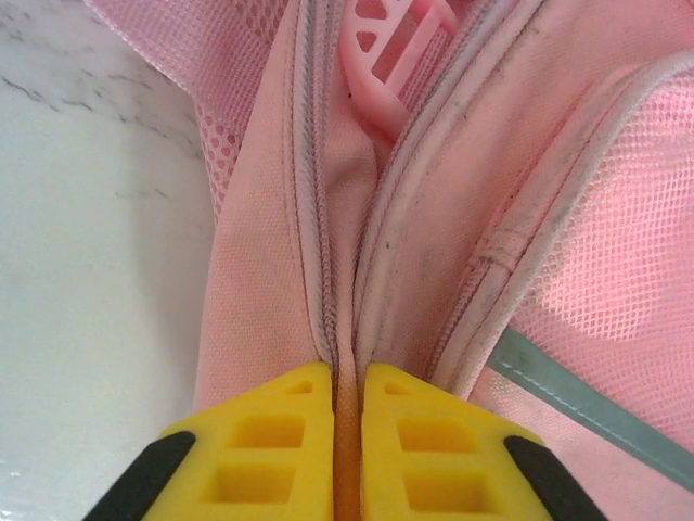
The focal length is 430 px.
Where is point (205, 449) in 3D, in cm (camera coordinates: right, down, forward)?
(-2.0, 2.7, 6.0)

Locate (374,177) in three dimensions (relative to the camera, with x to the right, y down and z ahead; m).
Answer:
(0.008, -0.021, 0.110)

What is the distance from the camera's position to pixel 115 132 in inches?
4.08

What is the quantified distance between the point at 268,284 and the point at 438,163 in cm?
5.3

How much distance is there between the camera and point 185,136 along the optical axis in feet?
0.373

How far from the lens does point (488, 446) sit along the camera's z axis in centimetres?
6.1

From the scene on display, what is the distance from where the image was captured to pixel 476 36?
0.366 ft

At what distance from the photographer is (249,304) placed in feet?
0.333

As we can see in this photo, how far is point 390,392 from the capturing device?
80 millimetres

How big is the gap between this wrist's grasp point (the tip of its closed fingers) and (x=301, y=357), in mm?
13

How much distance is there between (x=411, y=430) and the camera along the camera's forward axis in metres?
0.071

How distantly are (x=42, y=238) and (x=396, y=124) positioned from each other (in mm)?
89

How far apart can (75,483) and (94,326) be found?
0.132 feet

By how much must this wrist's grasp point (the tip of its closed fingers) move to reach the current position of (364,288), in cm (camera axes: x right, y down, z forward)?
(0.4, -2.3, 0.7)

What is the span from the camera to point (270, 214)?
0.100 meters

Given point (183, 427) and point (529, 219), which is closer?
point (183, 427)

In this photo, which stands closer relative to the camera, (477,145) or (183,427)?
(183,427)

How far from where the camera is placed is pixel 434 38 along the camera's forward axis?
4.36 inches

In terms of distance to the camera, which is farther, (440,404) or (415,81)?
(415,81)

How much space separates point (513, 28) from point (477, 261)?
0.064 m

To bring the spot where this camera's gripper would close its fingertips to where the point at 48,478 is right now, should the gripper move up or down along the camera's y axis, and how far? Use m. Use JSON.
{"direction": "down", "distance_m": 0.024}

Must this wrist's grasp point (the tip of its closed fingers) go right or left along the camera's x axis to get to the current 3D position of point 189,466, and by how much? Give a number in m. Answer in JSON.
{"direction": "left", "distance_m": 0.022}

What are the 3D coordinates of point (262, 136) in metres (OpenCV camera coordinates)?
(-0.020, -0.029, 0.101)

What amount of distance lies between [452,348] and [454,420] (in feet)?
0.129
